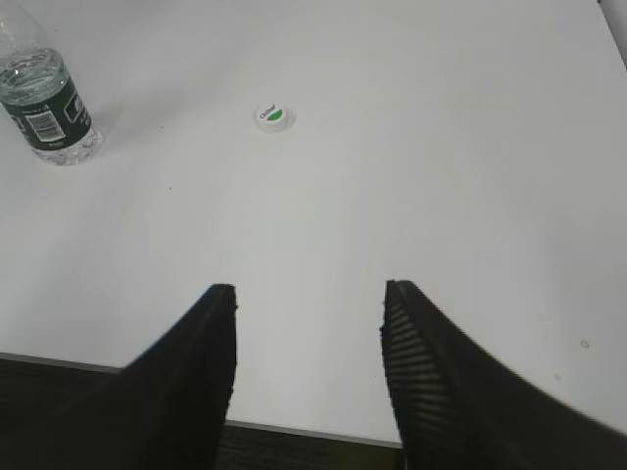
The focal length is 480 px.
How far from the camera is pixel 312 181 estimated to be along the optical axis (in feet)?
1.452

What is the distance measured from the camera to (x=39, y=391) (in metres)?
0.335

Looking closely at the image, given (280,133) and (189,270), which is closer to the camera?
(189,270)

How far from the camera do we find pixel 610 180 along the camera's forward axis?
44.8 centimetres

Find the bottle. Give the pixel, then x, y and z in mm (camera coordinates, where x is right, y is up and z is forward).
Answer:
[44, 98], at (-225, 98, 401)

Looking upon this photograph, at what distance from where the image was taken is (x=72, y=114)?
0.425m

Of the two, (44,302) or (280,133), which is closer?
(44,302)

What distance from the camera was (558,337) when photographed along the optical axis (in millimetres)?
358

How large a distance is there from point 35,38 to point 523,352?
1.455 ft

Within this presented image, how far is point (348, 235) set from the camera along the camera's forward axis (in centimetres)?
40.8

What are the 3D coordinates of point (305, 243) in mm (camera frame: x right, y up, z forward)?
(-9, -22, 403)

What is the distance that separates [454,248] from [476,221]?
0.118 feet

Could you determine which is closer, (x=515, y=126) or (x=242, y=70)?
(x=515, y=126)

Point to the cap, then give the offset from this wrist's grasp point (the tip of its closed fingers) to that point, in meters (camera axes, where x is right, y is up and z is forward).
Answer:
[275,117], offset (-0.040, 0.127, 0.364)

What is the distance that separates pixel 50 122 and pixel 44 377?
8.32 inches

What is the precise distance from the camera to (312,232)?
1.345 ft

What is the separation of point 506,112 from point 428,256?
203 mm

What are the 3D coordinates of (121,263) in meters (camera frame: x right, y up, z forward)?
(-0.156, -0.038, 0.389)

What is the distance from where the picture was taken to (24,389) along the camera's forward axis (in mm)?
334
